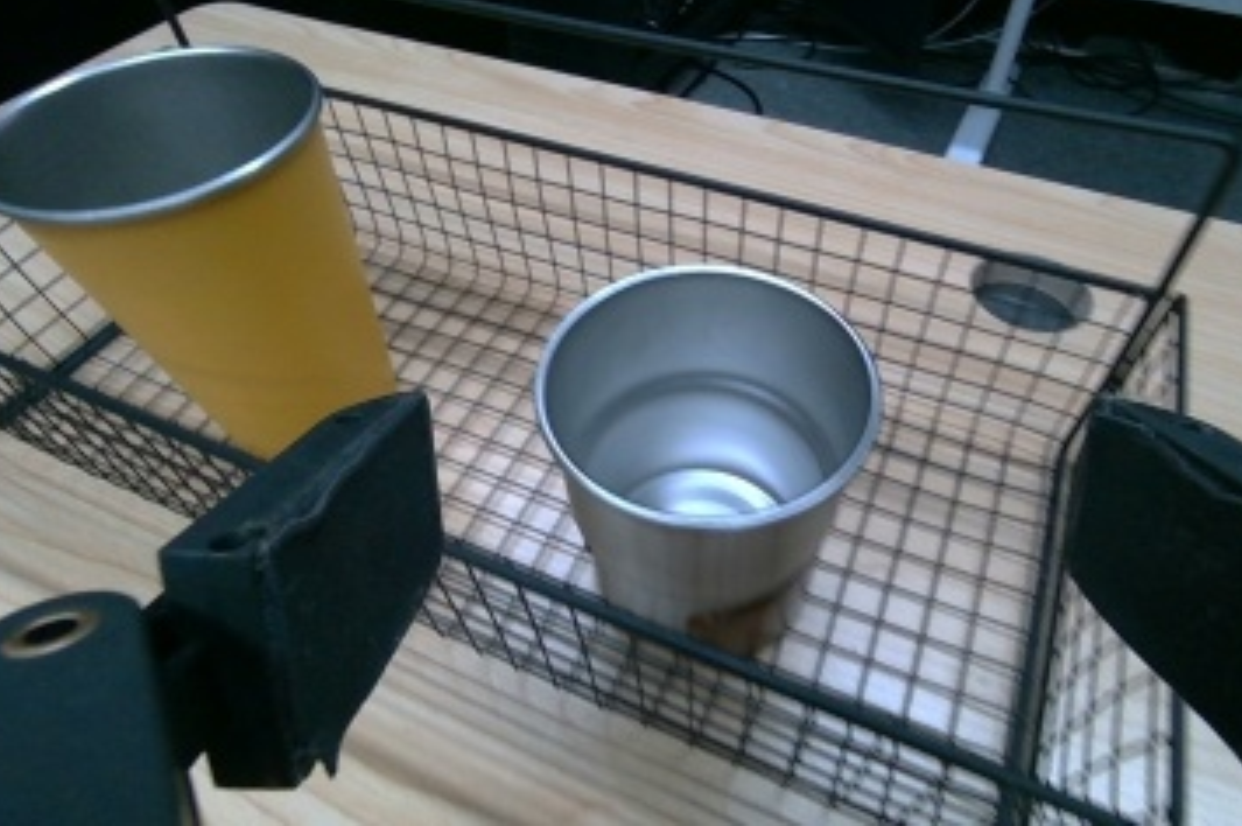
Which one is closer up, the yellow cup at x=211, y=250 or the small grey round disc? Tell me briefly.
The yellow cup is closest.
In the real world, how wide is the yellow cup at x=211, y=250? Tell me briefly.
About 8 centimetres, judging by the image.
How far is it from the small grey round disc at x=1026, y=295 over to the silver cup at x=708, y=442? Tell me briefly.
Approximately 17 centimetres.
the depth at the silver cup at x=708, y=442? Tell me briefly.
Somewhere near 23 centimetres.
